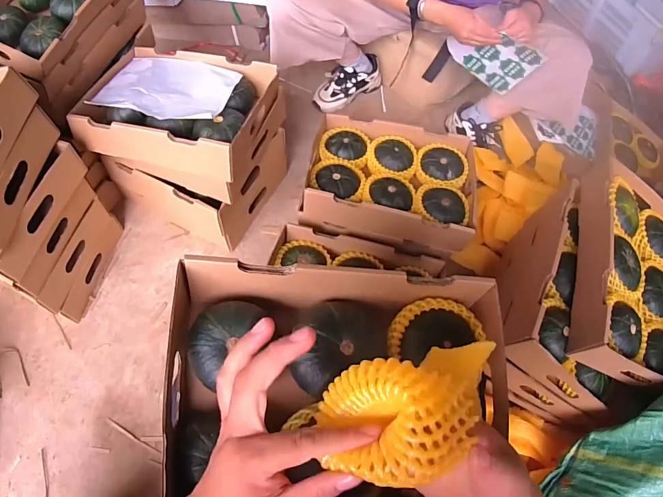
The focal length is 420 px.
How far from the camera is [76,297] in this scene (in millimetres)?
768

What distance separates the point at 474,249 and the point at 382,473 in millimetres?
774

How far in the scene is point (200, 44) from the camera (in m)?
1.21

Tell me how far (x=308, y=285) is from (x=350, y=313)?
0.175 feet

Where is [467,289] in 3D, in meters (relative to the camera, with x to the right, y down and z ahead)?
(0.152, 0.044, 0.452)

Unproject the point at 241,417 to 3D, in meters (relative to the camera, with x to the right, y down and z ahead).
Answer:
(-0.052, 0.099, 0.229)

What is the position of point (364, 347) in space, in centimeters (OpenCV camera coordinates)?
(3.5, 10.4, 43.4)

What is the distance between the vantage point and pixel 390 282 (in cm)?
44.2

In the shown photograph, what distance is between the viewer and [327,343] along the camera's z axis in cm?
40.7

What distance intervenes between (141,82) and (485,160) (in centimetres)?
77.7

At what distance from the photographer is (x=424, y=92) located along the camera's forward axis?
3.548ft

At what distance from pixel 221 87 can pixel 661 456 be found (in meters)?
0.96

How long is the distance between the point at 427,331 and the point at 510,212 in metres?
0.53

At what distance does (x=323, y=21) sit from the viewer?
81.0 centimetres

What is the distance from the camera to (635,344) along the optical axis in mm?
484

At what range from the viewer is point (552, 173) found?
3.122 ft

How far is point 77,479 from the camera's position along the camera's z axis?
63.3 cm
